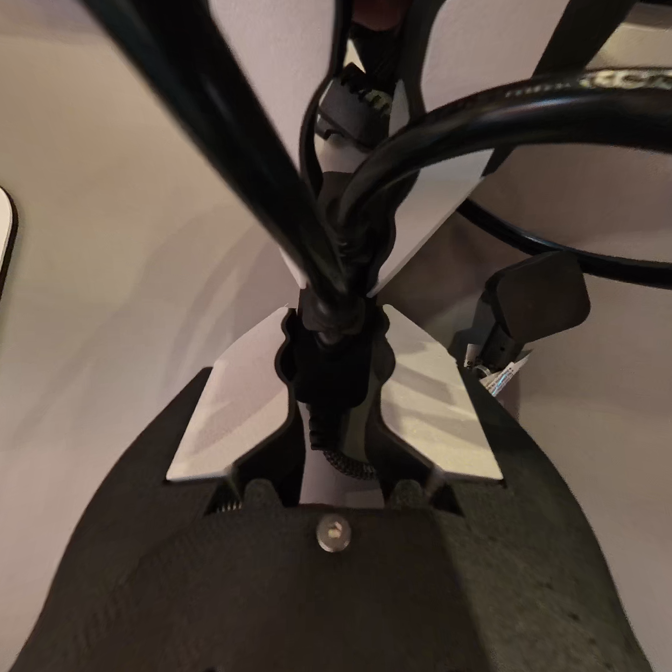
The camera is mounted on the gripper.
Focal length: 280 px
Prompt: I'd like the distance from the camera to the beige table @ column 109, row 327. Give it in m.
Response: ~0.163 metres

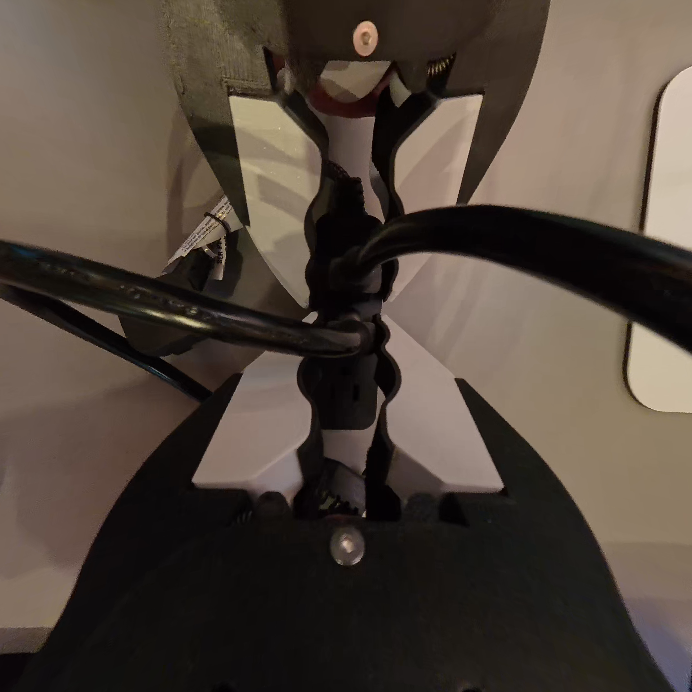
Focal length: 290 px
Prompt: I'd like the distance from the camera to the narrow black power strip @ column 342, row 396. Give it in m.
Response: ~0.153 metres

